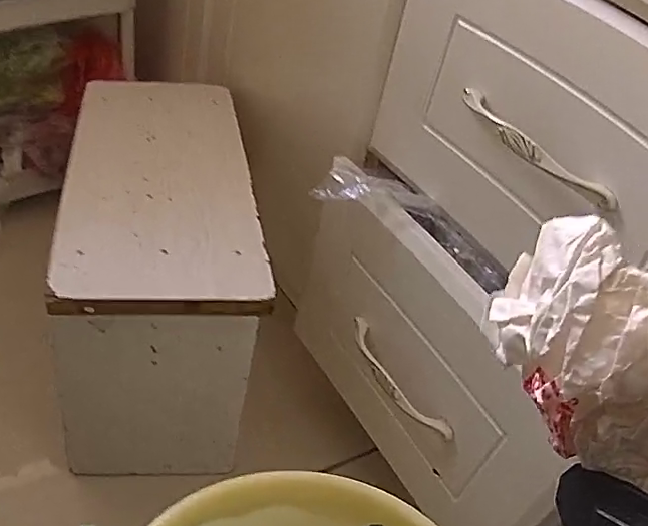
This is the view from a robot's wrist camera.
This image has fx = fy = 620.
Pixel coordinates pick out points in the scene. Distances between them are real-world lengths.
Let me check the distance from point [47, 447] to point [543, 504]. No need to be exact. 49 centimeters.
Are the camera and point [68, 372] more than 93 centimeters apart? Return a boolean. False
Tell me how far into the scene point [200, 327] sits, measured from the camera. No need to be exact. 48 centimeters.
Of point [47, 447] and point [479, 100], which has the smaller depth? Point [479, 100].
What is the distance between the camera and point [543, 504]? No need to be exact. 41 centimeters.
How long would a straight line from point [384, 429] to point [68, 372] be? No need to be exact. 29 centimeters.
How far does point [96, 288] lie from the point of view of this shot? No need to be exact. 42 centimeters.
